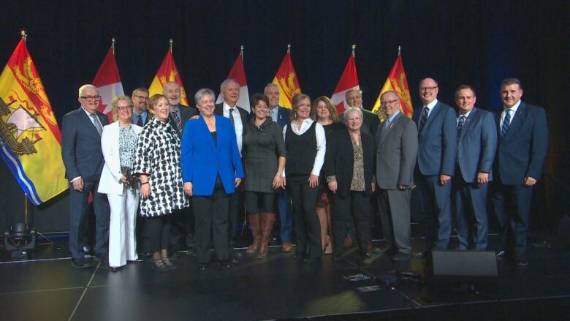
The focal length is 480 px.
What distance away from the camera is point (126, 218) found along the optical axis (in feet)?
13.0

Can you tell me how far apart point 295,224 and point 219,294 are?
1.13 meters

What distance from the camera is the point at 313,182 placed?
396 centimetres

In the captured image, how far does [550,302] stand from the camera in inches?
117

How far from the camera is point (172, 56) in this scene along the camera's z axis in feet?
18.3

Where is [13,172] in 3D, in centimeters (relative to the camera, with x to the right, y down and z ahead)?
(-275, 13, 486)

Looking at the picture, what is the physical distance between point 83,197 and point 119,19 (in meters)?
2.69

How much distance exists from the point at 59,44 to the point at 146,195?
3006 mm

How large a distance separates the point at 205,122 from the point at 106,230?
4.43 ft

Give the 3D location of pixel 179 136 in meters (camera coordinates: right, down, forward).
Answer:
(-0.87, -0.20, 3.93)

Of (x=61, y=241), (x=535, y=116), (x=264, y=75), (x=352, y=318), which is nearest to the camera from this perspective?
(x=352, y=318)

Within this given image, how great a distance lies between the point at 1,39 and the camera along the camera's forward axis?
5.41 m

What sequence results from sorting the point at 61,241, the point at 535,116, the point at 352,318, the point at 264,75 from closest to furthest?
the point at 352,318 → the point at 535,116 → the point at 61,241 → the point at 264,75

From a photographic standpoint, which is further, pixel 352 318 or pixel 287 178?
pixel 287 178

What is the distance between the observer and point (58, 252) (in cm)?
467

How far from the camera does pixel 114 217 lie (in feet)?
12.6

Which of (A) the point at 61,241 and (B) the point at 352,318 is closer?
(B) the point at 352,318

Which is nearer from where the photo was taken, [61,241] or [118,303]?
[118,303]

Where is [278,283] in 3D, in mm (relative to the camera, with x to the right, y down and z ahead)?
(-50, 875, 3414)

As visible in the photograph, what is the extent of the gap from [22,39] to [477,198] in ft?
15.6

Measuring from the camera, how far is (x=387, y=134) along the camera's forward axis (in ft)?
13.4

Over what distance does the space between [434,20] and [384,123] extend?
335cm

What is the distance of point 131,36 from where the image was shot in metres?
5.86
